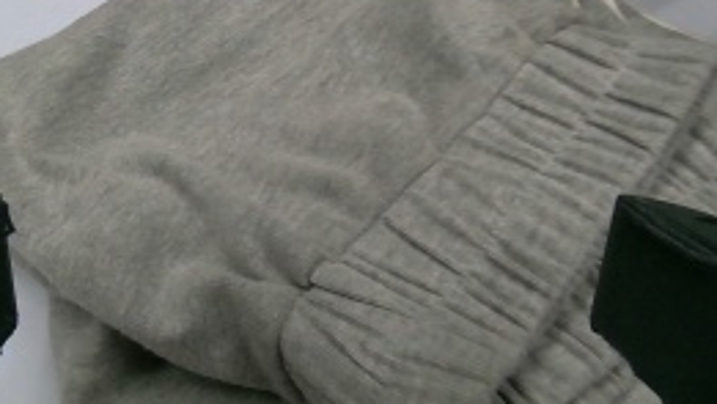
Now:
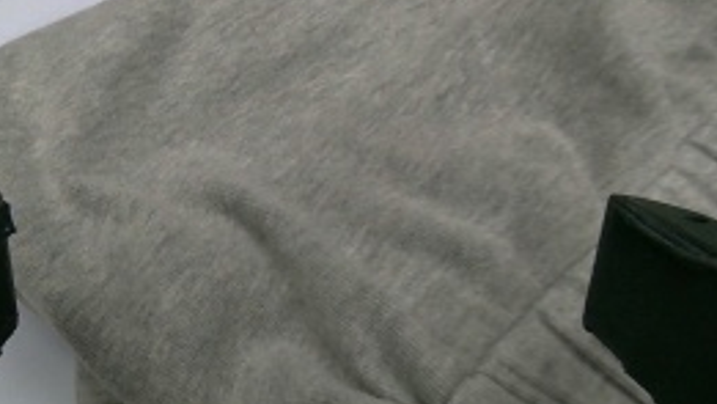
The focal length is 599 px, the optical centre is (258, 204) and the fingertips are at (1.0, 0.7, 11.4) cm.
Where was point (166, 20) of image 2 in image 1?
[107, 42]
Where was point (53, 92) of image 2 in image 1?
[20, 97]
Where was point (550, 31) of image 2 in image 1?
[398, 26]
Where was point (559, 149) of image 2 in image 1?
[402, 108]
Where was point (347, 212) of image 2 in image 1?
[251, 172]
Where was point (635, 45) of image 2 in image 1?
[457, 29]
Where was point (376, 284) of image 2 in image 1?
[270, 217]
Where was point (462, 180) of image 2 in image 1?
[334, 138]
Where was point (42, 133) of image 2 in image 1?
[13, 127]
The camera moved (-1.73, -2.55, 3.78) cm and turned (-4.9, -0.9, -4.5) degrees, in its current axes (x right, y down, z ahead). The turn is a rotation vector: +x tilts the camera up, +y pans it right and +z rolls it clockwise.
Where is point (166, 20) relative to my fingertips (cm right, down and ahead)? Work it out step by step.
In image 1: (107, 42)
Lens distortion: small
Without the rotation = (107, 42) rotated by (4.9, 0.9, 4.5) degrees = (128, -25)
Parallax in y = -25 - 20 = -45 px
Pixels from centre = -25 - 204 = -229 px
Depth = (focal length * move down - pixels from centre * move ahead) / parallax = (599 * (-2.55) - (-229) * 3.78) / (-45) = (-1527.45 - (-865.62)) / (-45) = -661.83 / (-45) = 14.7 cm
Right of the camera = (x - centre x) * depth / focal length = (166 - 258) * 14.7 / 599 = -2.3 cm
Down from the camera = (y - centre y) * depth / focal length = (20 - 204) * 14.7 / 599 = -4.5 cm
Offset = (right, down, depth) - fingertips = (-2.3, -4.5, 14.7) - (1.0, 0.7, 11.4) = (-3.3, -5.2, 3.3) cm
Between the fingers? no
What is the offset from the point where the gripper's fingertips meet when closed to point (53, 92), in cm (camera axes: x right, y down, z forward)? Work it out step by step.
In image 1: (20, 97)
Lens distortion: small
Without the rotation = (20, 97) rotated by (4.9, 0.9, 4.5) degrees = (37, 26)
Parallax in y = 26 - 92 = -66 px
Pixels from centre = 26 - 204 = -178 px
Depth = (focal length * move down - pixels from centre * move ahead) / parallax = (599 * (-2.55) - (-178) * 3.78) / (-66) = (-1527.45 - (-672.84)) / (-66) = -854.61 / (-66) = 12.9 cm
Right of the camera = (x - centre x) * depth / focal length = (53 - 258) * 12.9 / 599 = -4.4 cm
Down from the camera = (y - centre y) * depth / focal length = (92 - 204) * 12.9 / 599 = -2.4 cm
Offset = (right, down, depth) - fingertips = (-4.4, -2.4, 12.9) - (1.0, 0.7, 11.4) = (-5.4, -3.1, 1.5) cm
Between the fingers? no
